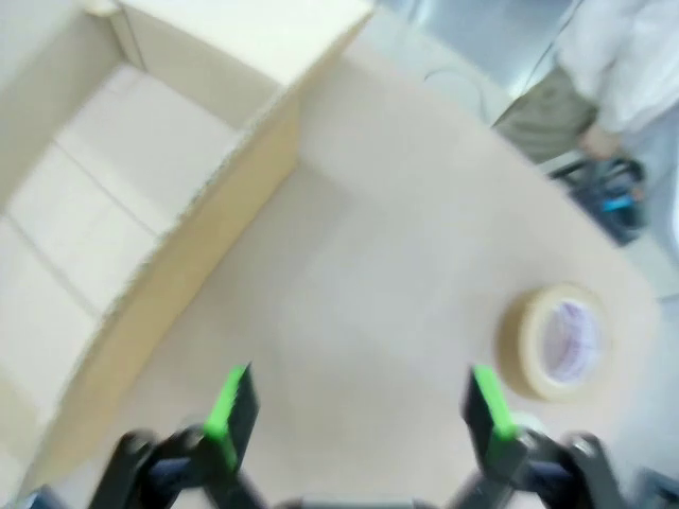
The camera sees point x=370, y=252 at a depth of 13.6 in.
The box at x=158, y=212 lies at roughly 12.8 in from the camera.
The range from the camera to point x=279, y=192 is 13.6 in.
